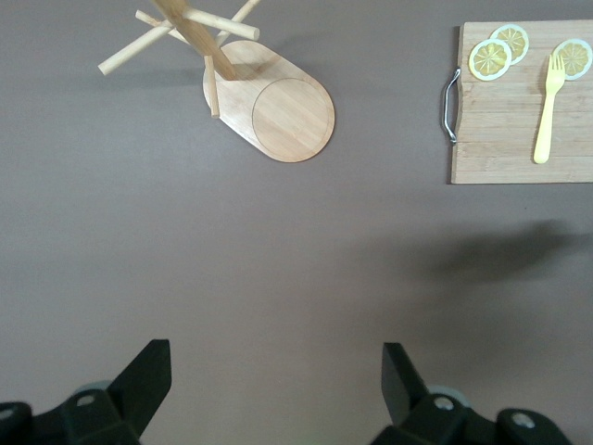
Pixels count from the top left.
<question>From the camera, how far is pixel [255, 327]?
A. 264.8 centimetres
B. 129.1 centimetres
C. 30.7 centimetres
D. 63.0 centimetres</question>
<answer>D. 63.0 centimetres</answer>
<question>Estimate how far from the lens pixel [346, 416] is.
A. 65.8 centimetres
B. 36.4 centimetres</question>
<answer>A. 65.8 centimetres</answer>
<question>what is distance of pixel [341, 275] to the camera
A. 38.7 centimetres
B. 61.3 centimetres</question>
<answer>B. 61.3 centimetres</answer>
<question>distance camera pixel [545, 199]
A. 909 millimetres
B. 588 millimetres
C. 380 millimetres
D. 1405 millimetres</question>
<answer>B. 588 millimetres</answer>
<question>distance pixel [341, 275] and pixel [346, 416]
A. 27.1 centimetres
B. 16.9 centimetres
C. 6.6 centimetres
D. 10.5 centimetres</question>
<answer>A. 27.1 centimetres</answer>
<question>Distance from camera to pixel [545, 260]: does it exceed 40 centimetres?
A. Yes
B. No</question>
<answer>A. Yes</answer>
